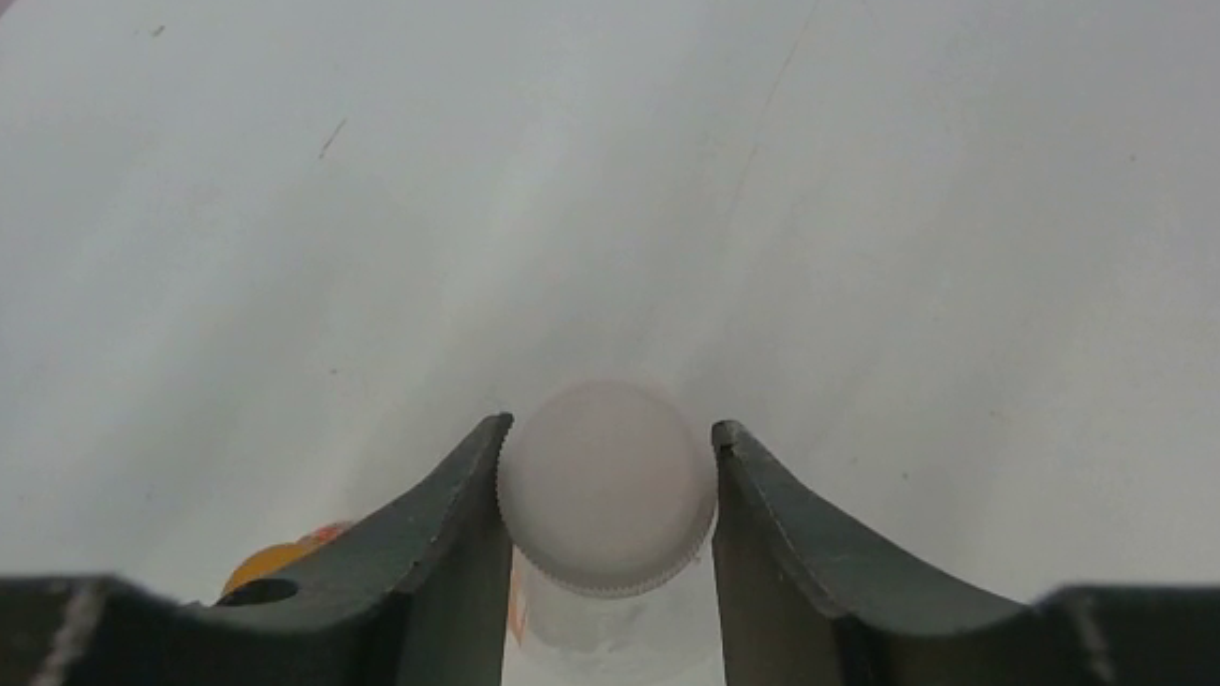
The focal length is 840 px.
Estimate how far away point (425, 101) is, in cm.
42.6
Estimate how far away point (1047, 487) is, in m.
0.32
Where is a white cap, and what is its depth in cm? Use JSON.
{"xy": [607, 487], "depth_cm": 12.0}
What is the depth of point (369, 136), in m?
0.42
